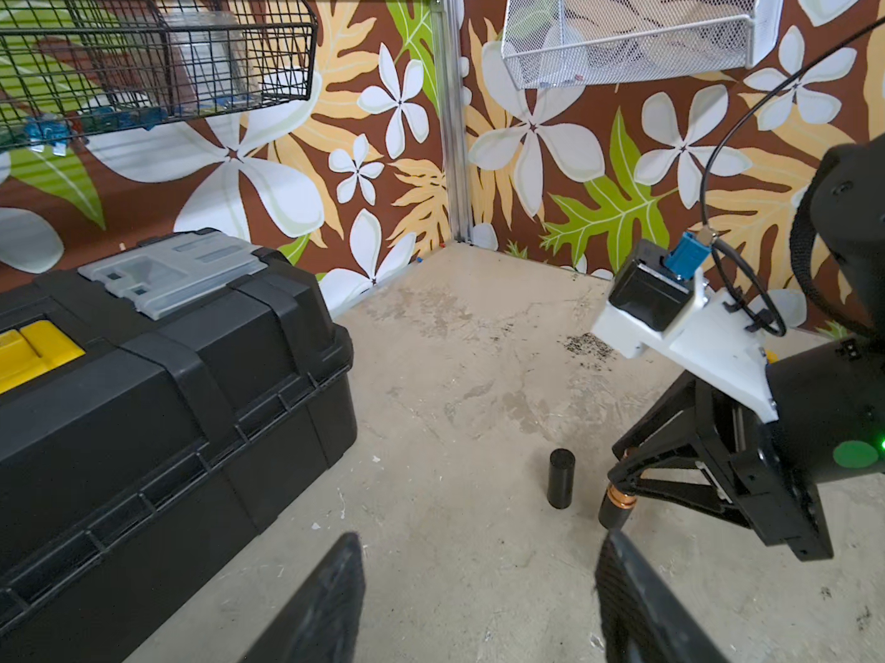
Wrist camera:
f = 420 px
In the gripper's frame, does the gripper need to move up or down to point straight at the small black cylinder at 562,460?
down
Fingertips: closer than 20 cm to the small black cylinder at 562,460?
No
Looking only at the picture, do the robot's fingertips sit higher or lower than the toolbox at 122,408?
Lower
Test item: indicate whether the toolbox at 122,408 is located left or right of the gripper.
left
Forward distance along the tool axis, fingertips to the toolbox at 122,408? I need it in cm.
12.4
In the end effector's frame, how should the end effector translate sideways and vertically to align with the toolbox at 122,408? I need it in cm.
left by 20.2 / down by 5.9
